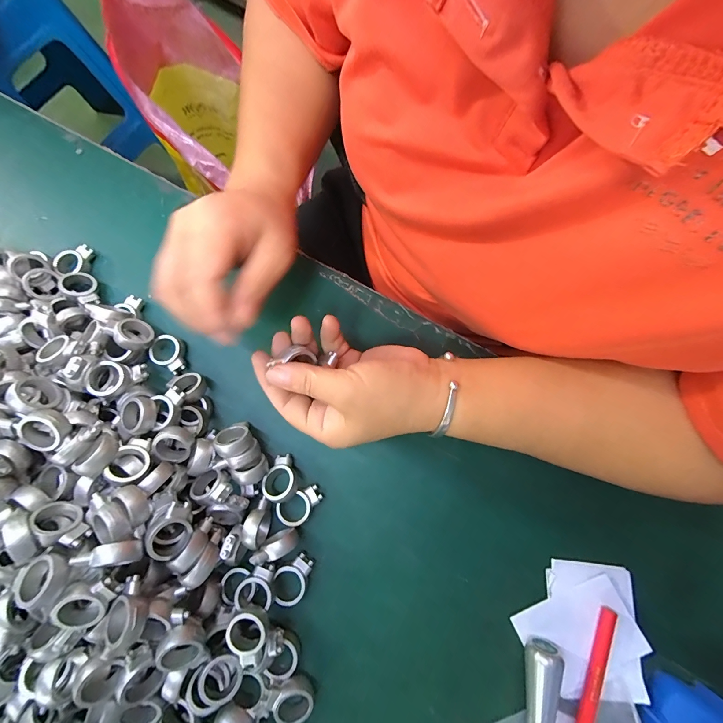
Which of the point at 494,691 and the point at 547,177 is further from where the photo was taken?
the point at 494,691

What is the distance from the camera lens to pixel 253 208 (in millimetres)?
201

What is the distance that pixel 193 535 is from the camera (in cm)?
21.5

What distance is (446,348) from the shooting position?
10.65 inches

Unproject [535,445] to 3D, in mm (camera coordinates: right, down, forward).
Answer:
(108, 52, 205)

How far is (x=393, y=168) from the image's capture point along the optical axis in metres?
0.213

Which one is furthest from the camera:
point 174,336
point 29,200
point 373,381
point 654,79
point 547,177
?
point 29,200

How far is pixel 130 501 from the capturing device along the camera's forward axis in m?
0.205

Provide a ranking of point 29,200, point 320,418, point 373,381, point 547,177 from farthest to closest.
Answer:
point 29,200
point 320,418
point 373,381
point 547,177

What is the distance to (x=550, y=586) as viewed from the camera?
0.233m

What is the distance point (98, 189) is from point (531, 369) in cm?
41.4

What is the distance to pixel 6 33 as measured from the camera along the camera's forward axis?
27.26 inches

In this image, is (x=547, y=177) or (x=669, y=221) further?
(x=547, y=177)

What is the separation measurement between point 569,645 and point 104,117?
1.799 meters

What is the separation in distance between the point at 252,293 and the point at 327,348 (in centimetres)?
6.4

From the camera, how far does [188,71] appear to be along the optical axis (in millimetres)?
584

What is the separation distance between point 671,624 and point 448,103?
1.180 feet

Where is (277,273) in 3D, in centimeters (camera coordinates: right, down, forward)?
(-5.5, -5.7, 21.5)

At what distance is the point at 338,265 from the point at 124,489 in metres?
0.311

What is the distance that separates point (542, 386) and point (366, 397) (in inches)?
4.37

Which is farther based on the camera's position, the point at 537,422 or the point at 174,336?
the point at 174,336

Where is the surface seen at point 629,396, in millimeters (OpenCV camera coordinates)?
(155, 20, 190)

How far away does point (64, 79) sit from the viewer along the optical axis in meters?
1.044
